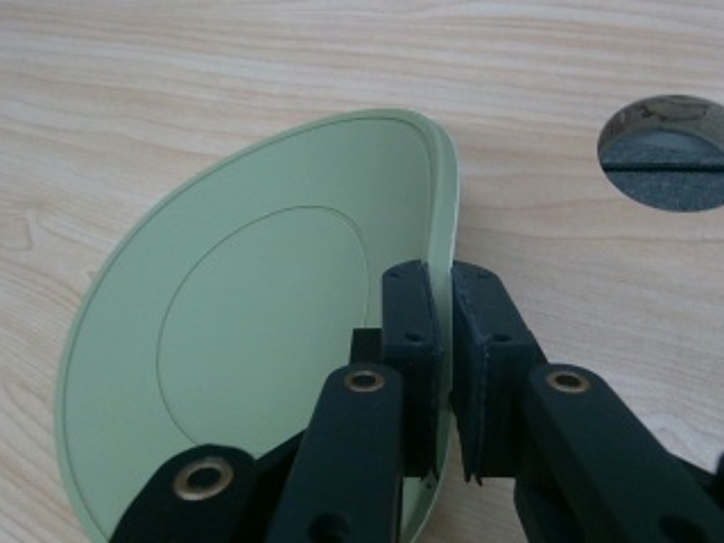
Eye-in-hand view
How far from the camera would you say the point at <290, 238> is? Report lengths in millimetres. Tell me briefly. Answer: Approximately 166mm.
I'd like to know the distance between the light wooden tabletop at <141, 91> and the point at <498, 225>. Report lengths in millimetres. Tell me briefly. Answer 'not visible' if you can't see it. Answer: Just about 190mm.
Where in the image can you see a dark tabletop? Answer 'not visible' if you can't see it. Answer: not visible
